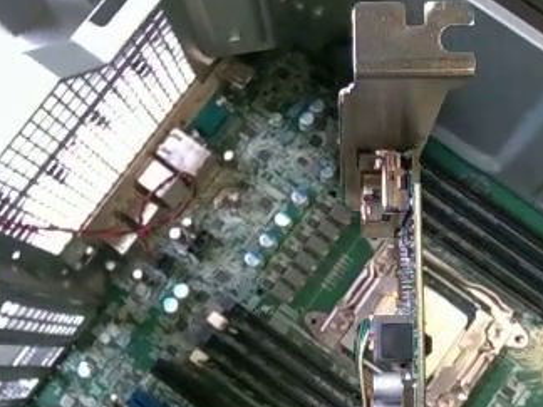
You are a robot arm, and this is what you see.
Operator: What's the depth of the point at (94,357) in this frame?
A) 60.6 cm
B) 103.4 cm
C) 176.4 cm
D) 35.5 cm
Robot: D)
Operator: how far away is the point at (123,158) from the point at (225,180)
A) 26.0 cm
B) 9.9 cm
C) 16.0 cm
D) 6.1 cm
Robot: D)
Operator: Need the closer of the point at (200,208) and the point at (185,41) to the camera.
A) the point at (200,208)
B) the point at (185,41)
Robot: B)
Operator: How much distance separates the camera from the point at (0,402)?
A) 9.5 cm
B) 59.9 cm
C) 32.4 cm
D) 17.6 cm
Robot: C)
